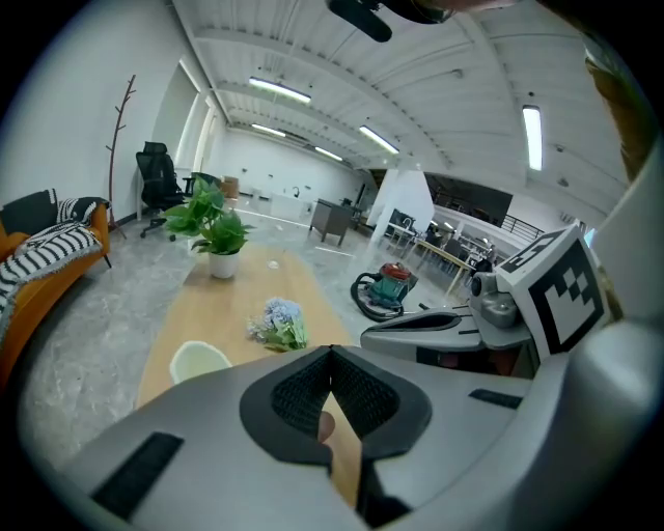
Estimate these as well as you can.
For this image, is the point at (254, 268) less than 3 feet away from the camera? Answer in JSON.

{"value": true}

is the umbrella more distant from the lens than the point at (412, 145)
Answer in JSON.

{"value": null}

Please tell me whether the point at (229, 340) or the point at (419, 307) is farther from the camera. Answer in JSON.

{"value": "point at (419, 307)"}

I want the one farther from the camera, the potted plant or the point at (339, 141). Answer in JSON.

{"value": "point at (339, 141)"}

